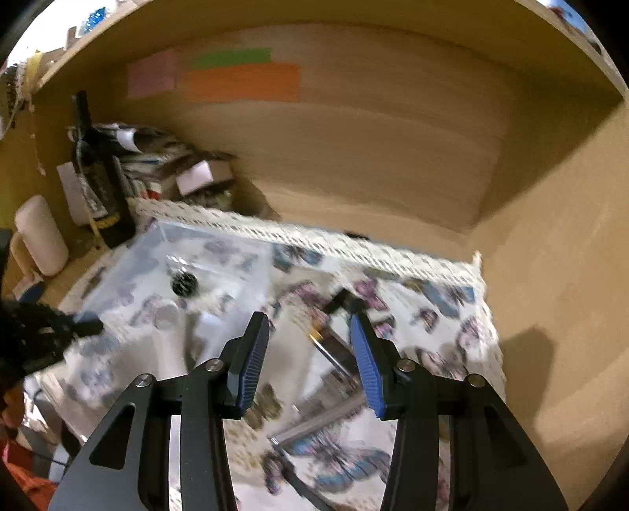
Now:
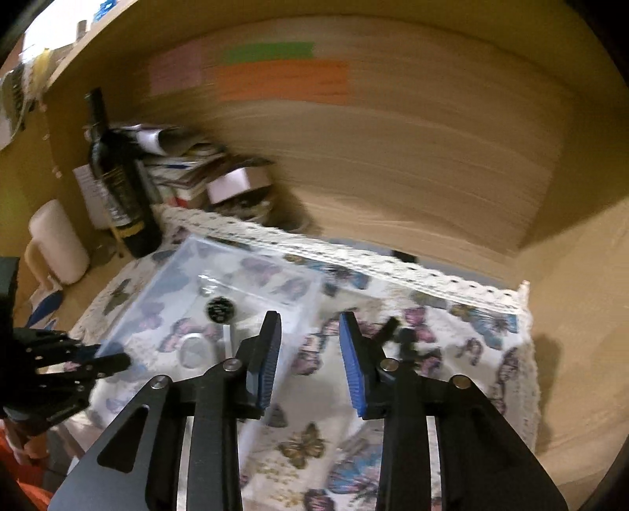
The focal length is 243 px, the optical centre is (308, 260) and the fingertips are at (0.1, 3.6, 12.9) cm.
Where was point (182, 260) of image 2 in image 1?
[153, 245]
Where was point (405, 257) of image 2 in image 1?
[357, 236]
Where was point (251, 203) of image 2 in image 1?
[214, 193]
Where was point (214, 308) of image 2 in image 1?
[180, 284]
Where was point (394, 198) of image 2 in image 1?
[345, 183]
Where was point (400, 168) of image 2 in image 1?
[349, 155]
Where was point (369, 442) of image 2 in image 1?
[323, 403]
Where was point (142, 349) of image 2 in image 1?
[115, 324]
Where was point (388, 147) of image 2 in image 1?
[338, 138]
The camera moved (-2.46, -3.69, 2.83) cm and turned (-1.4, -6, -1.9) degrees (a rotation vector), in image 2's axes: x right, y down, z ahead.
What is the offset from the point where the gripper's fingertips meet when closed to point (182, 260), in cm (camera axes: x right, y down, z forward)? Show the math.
In image 1: (153, 245)
Lens distortion: too large to triangulate
Estimated depth ≈ 25.4 cm
Right of the camera ≈ -14.5 cm
Down from the camera ≈ -0.1 cm
From the fingertips = (right, down, depth) − fingertips = (-14.5, -0.1, 25.4) − (0.1, 3.6, 12.9) = (-14.6, -3.7, 12.5) cm
Would closing now pinch that exact spot? no
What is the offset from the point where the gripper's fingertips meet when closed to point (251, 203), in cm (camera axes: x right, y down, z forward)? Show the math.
In image 1: (214, 193)
Lens distortion: too large to triangulate
Estimated depth ≈ 35.0 cm
Right of the camera ≈ -8.6 cm
Down from the camera ≈ -8.5 cm
From the fingertips = (right, down, depth) − fingertips = (-8.6, -8.5, 35.0) − (0.1, 3.6, 12.9) = (-8.7, -12.1, 22.1) cm
Would closing now pinch that exact spot? no
